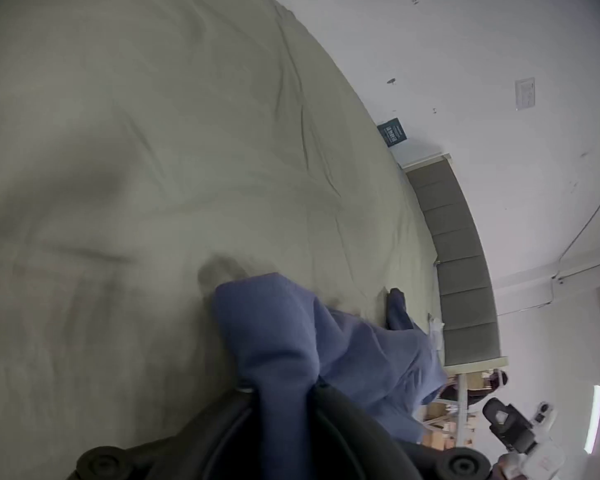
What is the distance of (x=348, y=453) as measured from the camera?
0.151 ft

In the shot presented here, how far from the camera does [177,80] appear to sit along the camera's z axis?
4.92 inches

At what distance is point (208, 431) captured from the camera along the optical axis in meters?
0.05

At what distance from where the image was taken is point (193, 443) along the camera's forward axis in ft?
0.15

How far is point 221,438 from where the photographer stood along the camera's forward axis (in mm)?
51

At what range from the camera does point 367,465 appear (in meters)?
0.04
